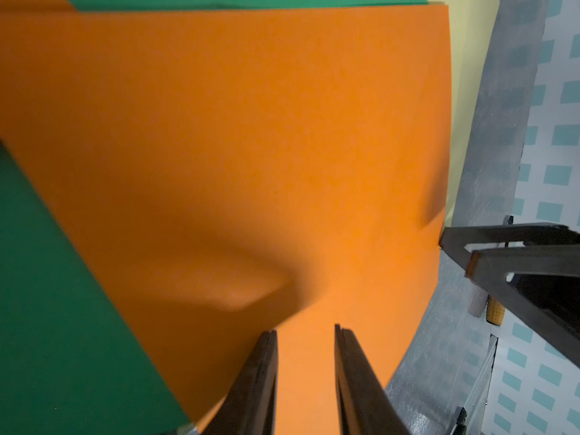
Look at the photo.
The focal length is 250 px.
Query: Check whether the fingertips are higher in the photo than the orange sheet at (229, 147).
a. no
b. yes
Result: a. no
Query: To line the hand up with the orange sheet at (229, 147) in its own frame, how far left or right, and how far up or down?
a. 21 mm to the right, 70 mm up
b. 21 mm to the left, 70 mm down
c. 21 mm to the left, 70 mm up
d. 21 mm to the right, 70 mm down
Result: c. 21 mm to the left, 70 mm up
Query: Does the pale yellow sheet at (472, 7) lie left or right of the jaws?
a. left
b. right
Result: b. right
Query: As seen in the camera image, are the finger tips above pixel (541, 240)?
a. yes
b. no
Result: b. no
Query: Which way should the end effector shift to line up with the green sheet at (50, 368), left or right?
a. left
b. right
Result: a. left
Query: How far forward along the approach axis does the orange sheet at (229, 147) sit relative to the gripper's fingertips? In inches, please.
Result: 0.4 in
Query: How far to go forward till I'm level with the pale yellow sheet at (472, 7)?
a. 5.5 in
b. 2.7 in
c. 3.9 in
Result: a. 5.5 in
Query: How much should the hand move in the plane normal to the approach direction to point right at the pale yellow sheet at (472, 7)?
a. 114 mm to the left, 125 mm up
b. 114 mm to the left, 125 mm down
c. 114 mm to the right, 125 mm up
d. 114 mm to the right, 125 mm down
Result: c. 114 mm to the right, 125 mm up
